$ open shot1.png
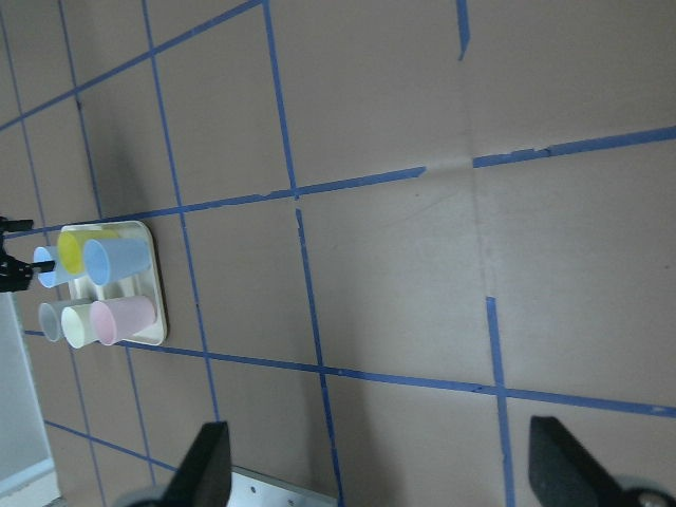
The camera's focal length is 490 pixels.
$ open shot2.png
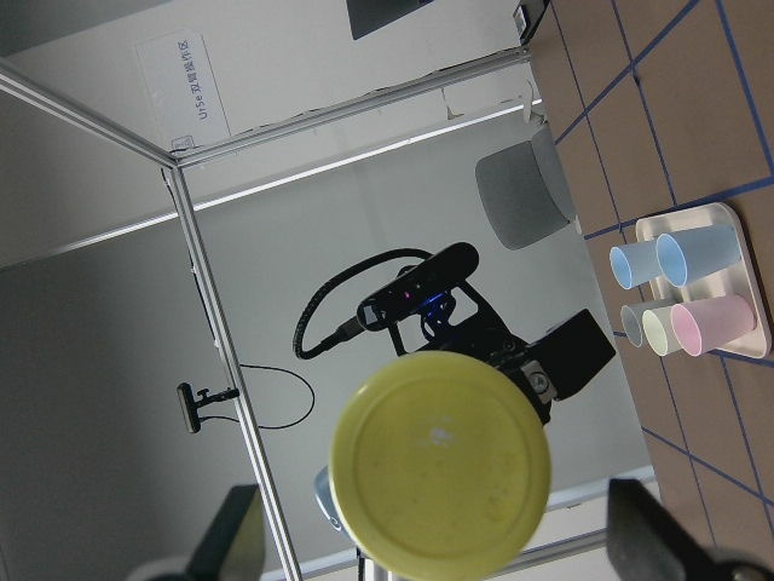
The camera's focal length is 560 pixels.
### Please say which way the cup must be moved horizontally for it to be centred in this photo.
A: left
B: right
A: left

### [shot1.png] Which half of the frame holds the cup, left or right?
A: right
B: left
B: left

